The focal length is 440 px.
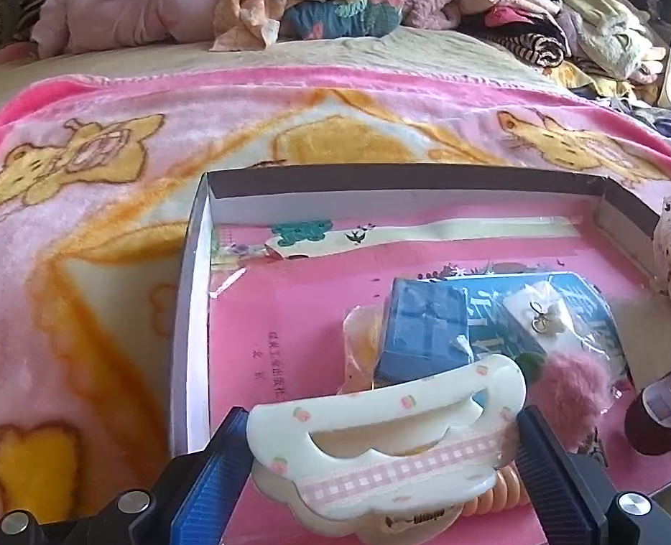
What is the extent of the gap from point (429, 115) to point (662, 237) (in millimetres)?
346

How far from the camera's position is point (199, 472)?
8.4 centimetres

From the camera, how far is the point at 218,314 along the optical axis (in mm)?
205

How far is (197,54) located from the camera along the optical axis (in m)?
0.849

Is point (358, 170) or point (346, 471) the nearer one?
point (346, 471)

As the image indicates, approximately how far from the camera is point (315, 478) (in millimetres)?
88

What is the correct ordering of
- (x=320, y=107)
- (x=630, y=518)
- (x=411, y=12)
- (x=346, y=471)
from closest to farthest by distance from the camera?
(x=630, y=518) < (x=346, y=471) < (x=320, y=107) < (x=411, y=12)

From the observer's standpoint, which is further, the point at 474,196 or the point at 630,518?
the point at 474,196

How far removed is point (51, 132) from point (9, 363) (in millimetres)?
367

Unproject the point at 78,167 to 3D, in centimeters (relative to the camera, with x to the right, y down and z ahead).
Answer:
(-23.4, -9.8, 34.5)

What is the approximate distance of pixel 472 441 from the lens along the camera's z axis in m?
0.099

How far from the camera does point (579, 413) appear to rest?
13.3cm

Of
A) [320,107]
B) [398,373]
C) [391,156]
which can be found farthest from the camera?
[320,107]

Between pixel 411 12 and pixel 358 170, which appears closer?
pixel 358 170

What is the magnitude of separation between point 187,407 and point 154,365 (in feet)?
0.192

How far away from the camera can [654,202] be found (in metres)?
0.357

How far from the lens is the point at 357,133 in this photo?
1.345 ft

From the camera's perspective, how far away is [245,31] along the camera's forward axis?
0.889m

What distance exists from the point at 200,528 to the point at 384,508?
0.129ft

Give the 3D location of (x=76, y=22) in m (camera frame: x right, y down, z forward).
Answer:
(-0.797, -0.760, 1.010)

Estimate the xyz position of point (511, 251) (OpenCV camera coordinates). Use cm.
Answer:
(11.0, -1.4, 26.2)

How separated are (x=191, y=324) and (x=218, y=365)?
0.085 feet

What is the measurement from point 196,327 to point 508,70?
950 mm
